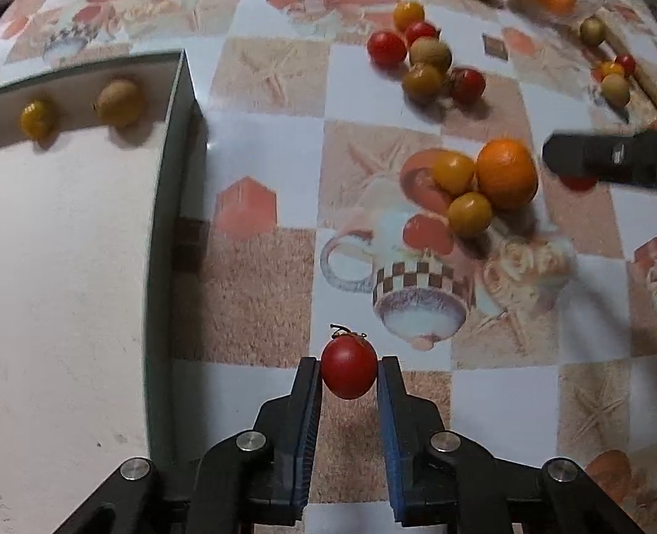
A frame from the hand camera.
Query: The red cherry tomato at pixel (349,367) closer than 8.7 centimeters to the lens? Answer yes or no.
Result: no
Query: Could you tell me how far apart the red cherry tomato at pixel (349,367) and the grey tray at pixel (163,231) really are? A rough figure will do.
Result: Close to 9 centimeters.
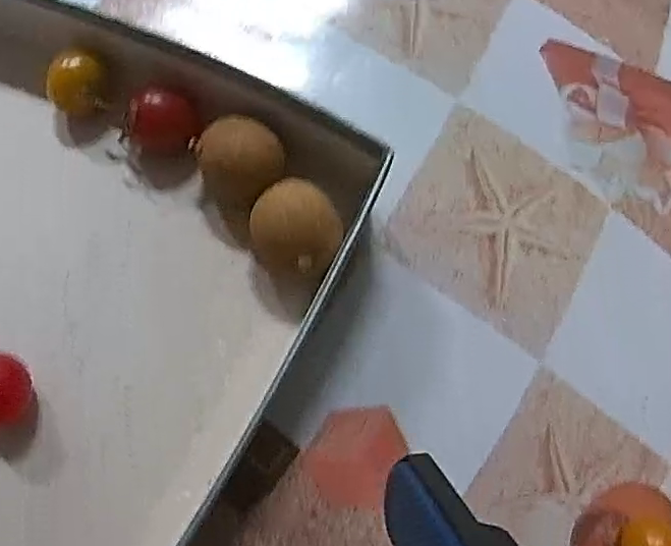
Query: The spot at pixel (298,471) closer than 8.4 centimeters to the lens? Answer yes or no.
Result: no
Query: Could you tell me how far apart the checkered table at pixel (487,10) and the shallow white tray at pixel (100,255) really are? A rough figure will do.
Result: Close to 17 centimeters.
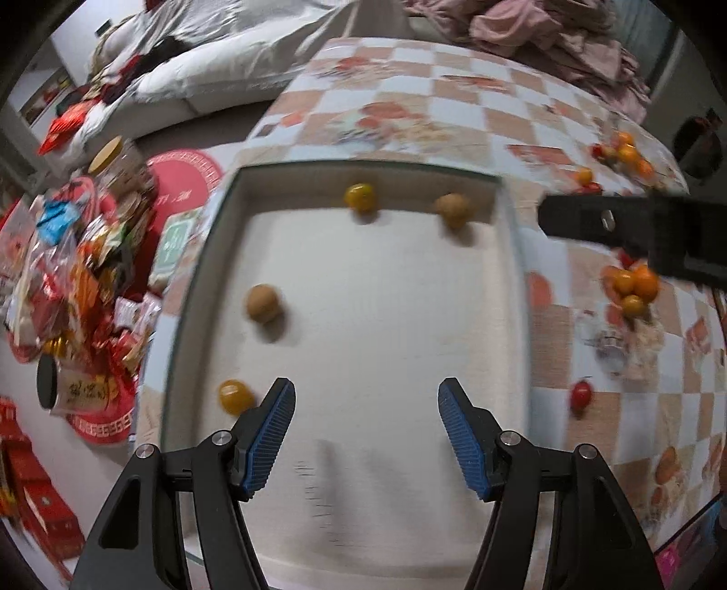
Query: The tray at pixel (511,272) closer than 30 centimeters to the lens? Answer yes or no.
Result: yes
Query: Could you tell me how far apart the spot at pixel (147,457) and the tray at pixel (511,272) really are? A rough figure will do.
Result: Close to 21 centimeters.
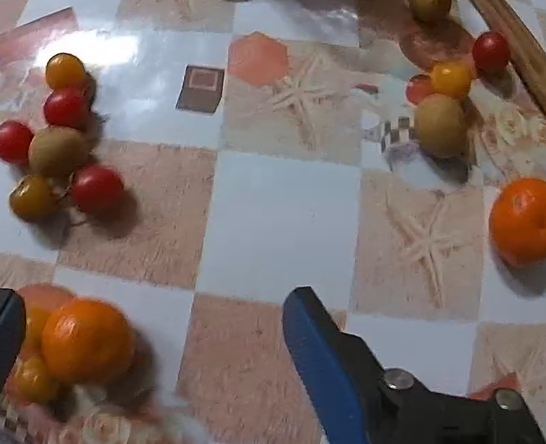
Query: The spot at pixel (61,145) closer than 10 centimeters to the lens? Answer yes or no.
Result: no
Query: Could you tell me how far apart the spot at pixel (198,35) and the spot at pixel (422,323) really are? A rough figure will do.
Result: Close to 18 centimeters.
